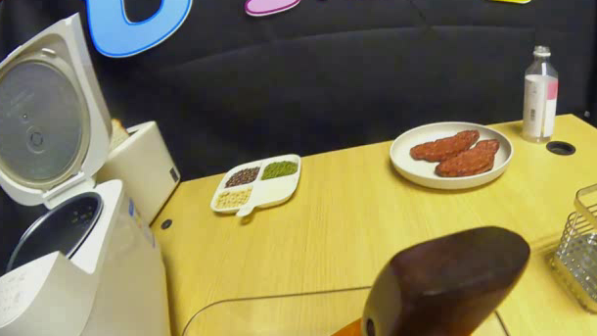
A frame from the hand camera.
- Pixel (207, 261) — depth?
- 16.5 inches
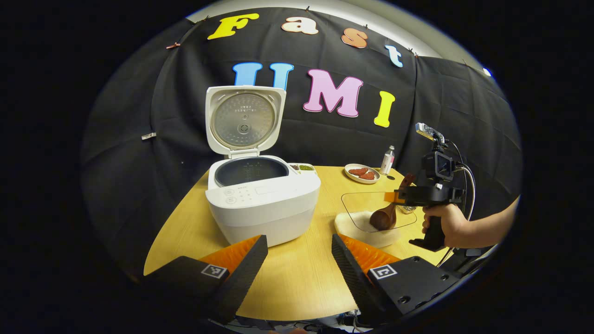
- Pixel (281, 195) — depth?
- 9.6 inches
